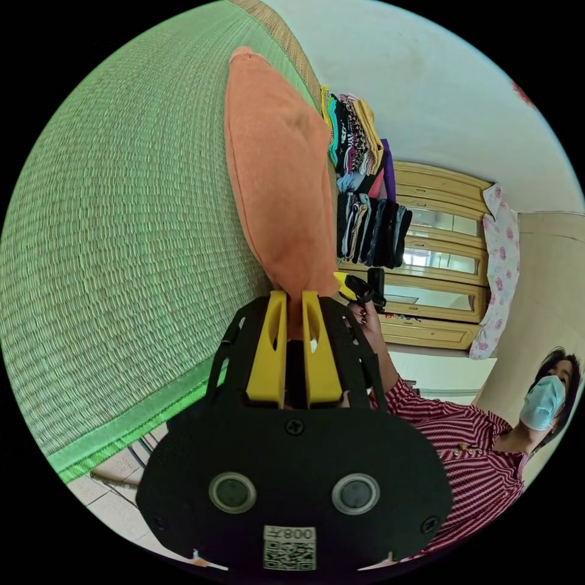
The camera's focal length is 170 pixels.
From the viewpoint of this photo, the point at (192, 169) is 11 centimetres away.
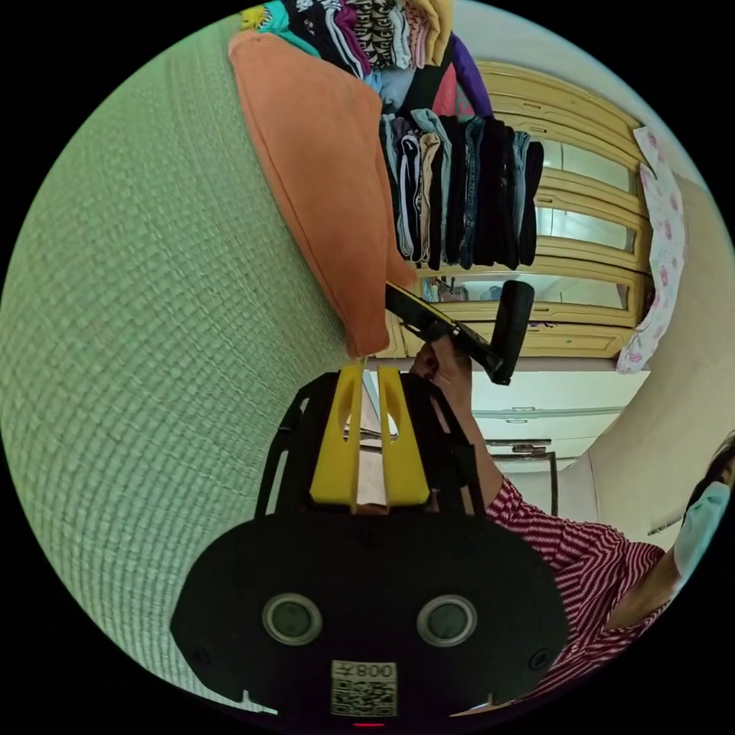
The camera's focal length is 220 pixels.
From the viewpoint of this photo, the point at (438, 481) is 7 centimetres away.
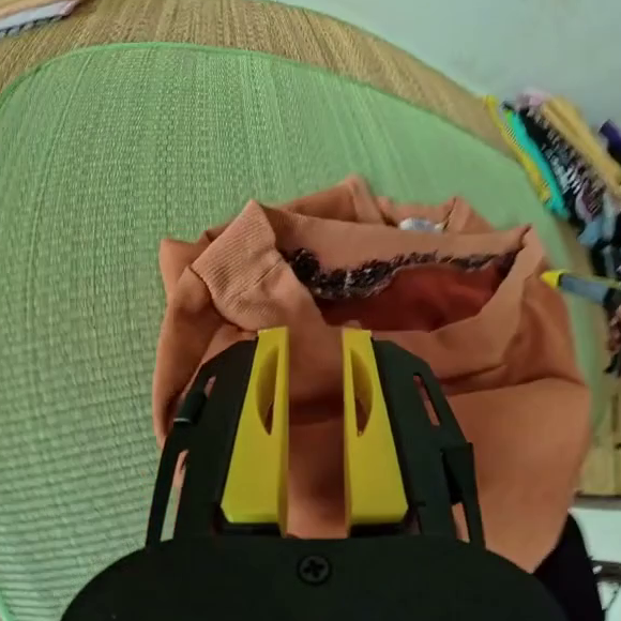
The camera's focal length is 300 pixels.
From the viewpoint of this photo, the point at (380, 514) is 6 centimetres away.
